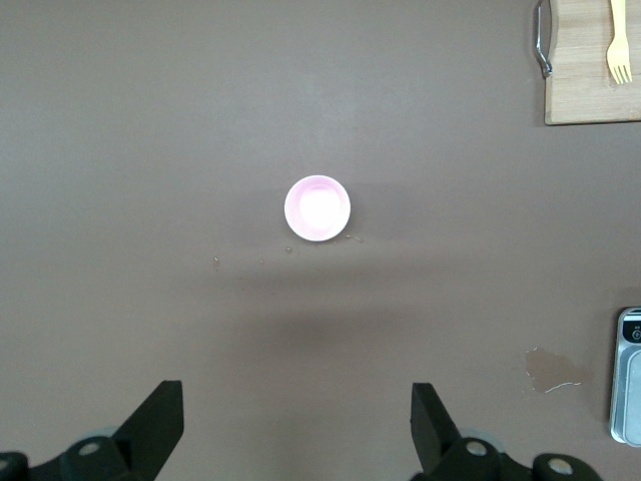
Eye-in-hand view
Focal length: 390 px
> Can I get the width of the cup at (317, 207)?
About 85mm, judging by the image.
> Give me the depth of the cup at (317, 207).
525mm.
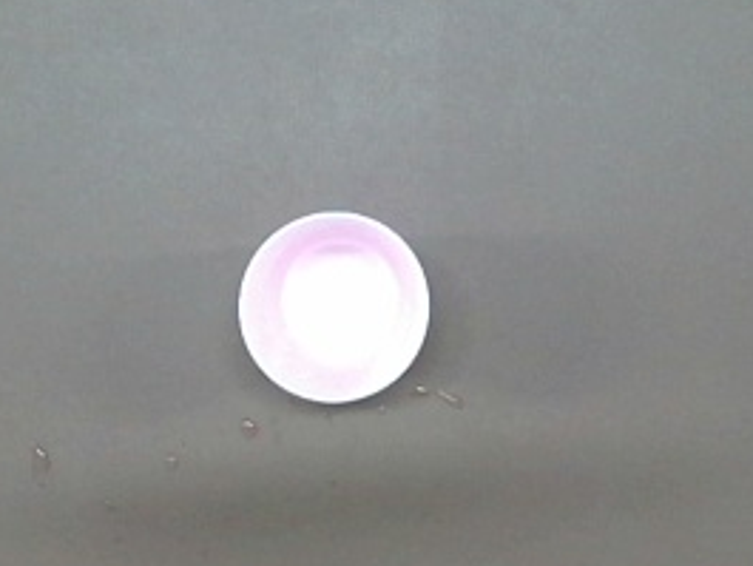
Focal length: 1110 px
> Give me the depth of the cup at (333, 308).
516mm.
